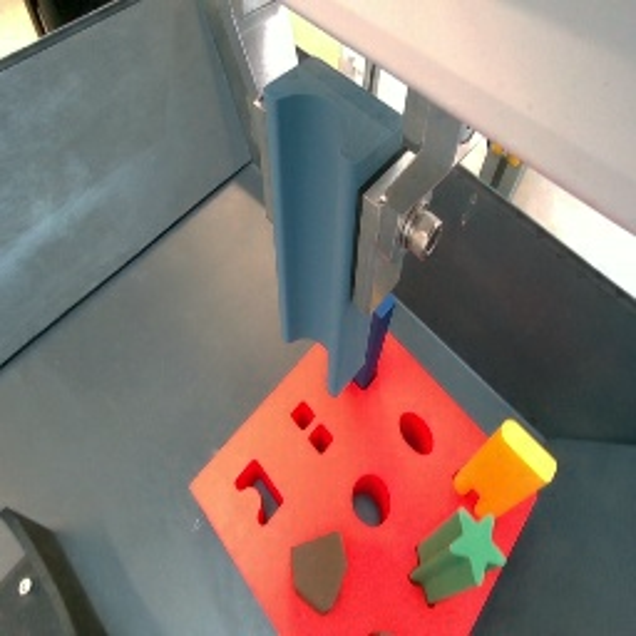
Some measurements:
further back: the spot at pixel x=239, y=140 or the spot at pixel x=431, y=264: The spot at pixel x=239, y=140
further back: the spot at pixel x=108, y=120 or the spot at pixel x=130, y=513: The spot at pixel x=108, y=120
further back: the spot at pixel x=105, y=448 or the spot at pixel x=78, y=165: The spot at pixel x=78, y=165
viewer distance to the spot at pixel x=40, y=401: 43.0 cm
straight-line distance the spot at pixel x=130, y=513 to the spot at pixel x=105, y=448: 6.3 cm
